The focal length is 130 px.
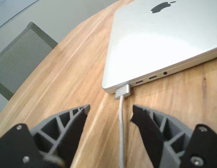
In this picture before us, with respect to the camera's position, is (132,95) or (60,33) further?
(60,33)

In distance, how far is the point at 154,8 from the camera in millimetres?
216

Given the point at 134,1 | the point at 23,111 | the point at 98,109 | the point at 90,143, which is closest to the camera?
the point at 90,143

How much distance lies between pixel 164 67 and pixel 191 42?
0.129ft

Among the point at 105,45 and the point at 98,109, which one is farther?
the point at 105,45

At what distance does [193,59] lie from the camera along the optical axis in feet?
0.352

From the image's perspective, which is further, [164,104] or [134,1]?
[134,1]

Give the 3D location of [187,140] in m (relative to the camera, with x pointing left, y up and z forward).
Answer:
(-0.045, -0.033, 0.067)

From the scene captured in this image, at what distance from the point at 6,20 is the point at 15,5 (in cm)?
25.2

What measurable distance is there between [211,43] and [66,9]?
2.399m

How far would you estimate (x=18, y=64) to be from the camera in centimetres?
70.0

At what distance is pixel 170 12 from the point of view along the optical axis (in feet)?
0.570

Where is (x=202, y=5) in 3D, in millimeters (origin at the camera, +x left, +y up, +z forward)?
(-130, 105, 139)

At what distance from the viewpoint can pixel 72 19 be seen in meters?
2.066

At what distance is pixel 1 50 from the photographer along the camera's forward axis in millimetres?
1302

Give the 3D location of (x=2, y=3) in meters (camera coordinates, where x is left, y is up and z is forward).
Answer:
(1.359, 0.990, 1.248)

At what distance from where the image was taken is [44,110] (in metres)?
0.233

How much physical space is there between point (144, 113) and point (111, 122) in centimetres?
4.8

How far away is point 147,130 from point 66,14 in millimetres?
2371

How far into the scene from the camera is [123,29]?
0.231 meters

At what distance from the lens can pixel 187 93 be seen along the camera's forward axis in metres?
0.105

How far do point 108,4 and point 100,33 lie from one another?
2332 mm

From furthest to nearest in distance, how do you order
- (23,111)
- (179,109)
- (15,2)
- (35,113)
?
(15,2)
(23,111)
(35,113)
(179,109)
